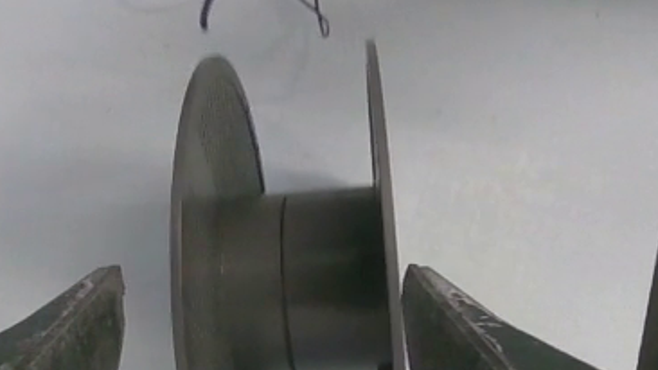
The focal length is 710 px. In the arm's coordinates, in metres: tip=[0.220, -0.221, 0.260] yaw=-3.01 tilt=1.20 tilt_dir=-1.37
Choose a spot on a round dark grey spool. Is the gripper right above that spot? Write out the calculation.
Round dark grey spool: at (319, 284)
Spot straight below the gripper: (323, 340)
Error right in the picture ~ 0.000 m
Error up in the picture ~ 0.021 m
Picture right, in the arm's axes = (cos(yaw), sin(yaw)) = (cos(-3.01), sin(-3.01)) = (-0.991, -0.131)
Picture up, in the arm's axes = (-sin(yaw), cos(yaw)) = (0.131, -0.991)
Move = error right * picture right + error up * picture up = 0.000 * (-0.991, -0.131) + 0.021 * (0.131, -0.991) = (0.003, -0.021) m
Goal = tip + move = (0.220, -0.221) + (0.003, -0.021) = (0.223, -0.242) m
Length of the move = sqrt(0.003**2 + (-0.021)**2) = 0.021 m
Lined up (within 0.02 m)? 0.021 >= 0.02, so no
